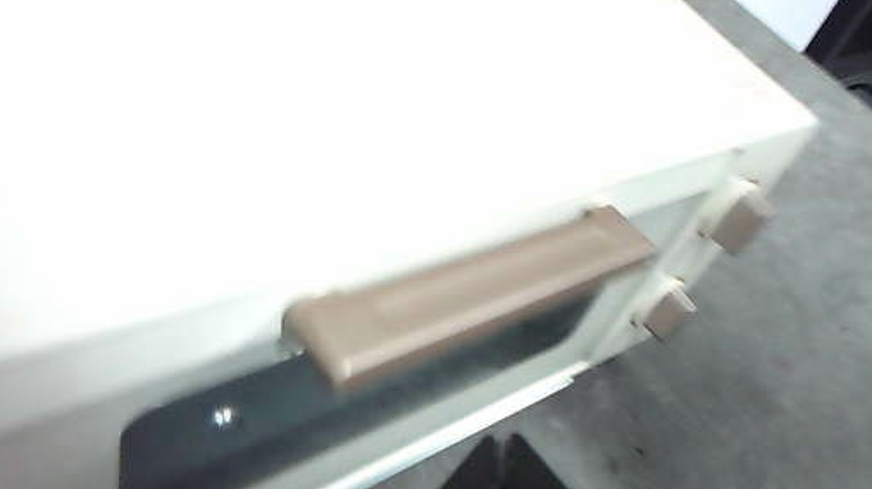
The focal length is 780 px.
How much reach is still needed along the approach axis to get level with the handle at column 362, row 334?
9.0 centimetres.
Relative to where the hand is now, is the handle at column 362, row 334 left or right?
Left.
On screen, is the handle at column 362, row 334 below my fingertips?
No.
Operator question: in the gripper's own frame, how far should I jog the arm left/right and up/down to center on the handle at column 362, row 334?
4.0 centimetres left, 2.1 centimetres down.
